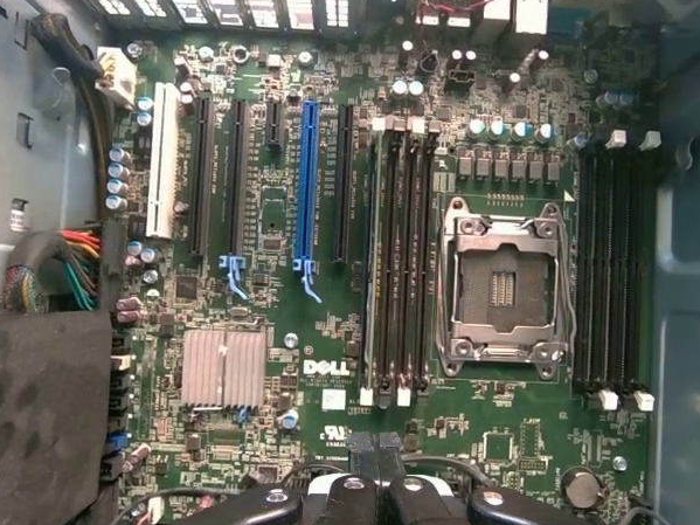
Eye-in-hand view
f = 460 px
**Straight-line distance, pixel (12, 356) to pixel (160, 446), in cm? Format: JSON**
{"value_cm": 11.8}

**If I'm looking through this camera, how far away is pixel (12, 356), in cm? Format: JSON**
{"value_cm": 16.8}

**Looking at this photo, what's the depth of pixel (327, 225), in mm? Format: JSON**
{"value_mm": 269}

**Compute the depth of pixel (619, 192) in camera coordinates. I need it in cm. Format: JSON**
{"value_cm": 26.9}

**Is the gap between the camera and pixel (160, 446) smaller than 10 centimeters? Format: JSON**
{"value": false}

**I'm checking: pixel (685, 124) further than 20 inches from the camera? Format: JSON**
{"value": false}

